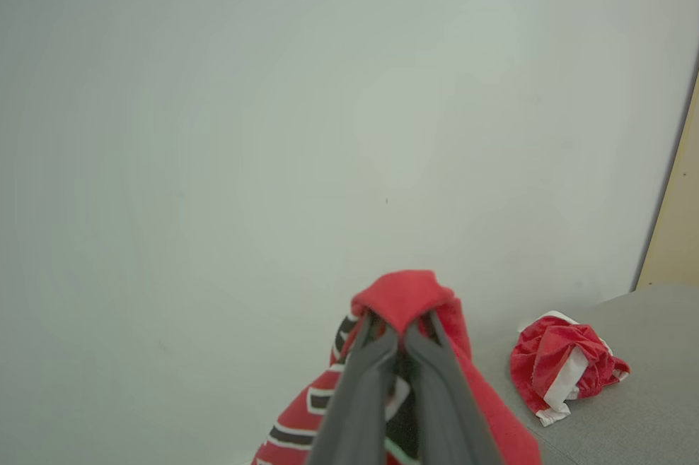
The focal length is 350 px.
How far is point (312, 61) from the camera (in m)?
0.529
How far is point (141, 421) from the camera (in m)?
0.532
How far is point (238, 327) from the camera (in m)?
0.584
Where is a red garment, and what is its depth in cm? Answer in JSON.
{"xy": [565, 366], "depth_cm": 48.9}
